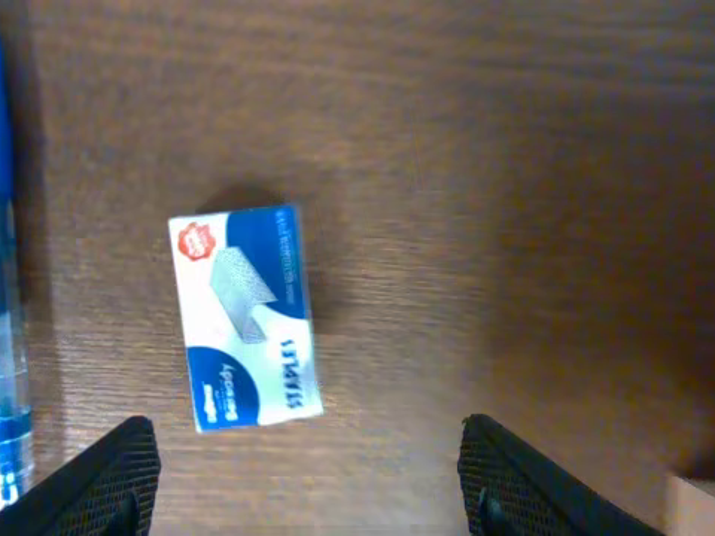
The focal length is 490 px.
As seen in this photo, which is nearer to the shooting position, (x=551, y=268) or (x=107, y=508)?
(x=107, y=508)

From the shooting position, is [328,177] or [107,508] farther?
[328,177]

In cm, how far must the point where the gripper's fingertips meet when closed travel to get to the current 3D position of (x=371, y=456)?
4.5

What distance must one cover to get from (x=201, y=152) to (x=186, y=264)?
0.04m

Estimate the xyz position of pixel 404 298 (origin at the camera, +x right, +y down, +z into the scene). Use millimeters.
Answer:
(13, 8, 136)

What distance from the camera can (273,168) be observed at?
13.2 centimetres

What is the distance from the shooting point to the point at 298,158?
0.13 m

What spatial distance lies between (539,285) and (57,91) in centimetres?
14.4

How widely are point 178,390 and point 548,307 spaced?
10.6 centimetres

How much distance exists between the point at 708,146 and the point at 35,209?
0.625 ft

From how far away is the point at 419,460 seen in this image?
13.6cm

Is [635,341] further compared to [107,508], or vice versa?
[635,341]

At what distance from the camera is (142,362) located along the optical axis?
0.13 metres

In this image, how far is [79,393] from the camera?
0.408ft

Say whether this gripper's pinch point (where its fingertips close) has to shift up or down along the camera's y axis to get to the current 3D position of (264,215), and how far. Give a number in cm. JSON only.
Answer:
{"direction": "up", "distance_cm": 4.7}

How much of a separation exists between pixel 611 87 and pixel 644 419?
95 mm

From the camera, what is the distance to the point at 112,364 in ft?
0.41

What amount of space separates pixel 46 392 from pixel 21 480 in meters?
0.02

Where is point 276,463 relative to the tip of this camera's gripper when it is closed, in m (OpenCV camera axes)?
(-0.013, 0.020, 0.036)

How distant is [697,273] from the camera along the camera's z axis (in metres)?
0.15

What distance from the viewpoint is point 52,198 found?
0.407 feet

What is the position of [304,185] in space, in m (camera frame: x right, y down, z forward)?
(-0.015, -0.023, 0.133)

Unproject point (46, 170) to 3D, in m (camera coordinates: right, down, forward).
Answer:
(-0.084, -0.027, 0.124)

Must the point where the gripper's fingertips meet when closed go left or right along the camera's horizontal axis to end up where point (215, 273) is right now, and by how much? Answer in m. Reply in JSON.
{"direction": "left", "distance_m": 0.025}

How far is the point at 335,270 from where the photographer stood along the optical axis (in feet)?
0.44
